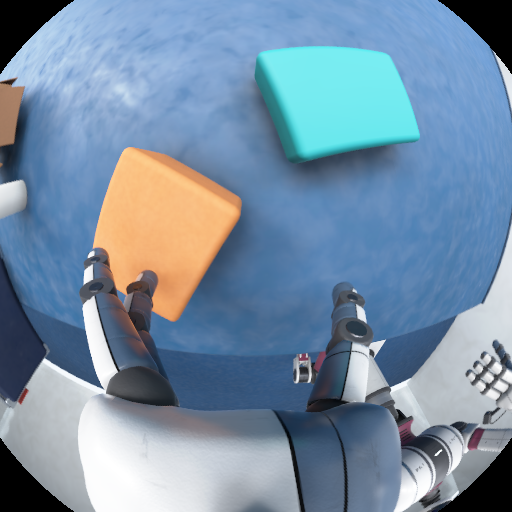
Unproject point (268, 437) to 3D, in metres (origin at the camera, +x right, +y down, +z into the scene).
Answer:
(0.002, 0.030, 0.021)

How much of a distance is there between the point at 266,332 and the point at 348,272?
17.0 centimetres

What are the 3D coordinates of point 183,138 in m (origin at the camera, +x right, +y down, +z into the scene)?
(-0.087, -0.141, 0.185)

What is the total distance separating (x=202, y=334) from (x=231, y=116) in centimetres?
33.5

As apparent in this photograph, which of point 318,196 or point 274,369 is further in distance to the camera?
point 274,369

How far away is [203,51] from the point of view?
5.25 inches

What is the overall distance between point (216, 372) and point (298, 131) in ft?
6.093

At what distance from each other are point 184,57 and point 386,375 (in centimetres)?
342.4

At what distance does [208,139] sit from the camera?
18.9cm

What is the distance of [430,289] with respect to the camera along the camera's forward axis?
31.3cm

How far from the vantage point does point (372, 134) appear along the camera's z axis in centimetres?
14.0

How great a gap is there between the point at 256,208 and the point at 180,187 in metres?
0.114

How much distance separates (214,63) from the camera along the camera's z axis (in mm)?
144

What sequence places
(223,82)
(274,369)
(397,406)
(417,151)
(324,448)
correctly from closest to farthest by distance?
(324,448)
(223,82)
(417,151)
(274,369)
(397,406)

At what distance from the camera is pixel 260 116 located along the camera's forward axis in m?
0.181

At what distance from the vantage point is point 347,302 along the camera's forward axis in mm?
108

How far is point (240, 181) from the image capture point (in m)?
0.212

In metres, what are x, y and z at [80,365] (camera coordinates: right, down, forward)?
(-2.624, 1.637, 1.601)

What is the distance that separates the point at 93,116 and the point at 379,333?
2.233 feet

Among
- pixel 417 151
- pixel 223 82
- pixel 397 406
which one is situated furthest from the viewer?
pixel 397 406

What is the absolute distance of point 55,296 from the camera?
0.264m

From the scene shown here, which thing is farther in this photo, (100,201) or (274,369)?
(274,369)

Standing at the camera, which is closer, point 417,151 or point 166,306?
point 166,306
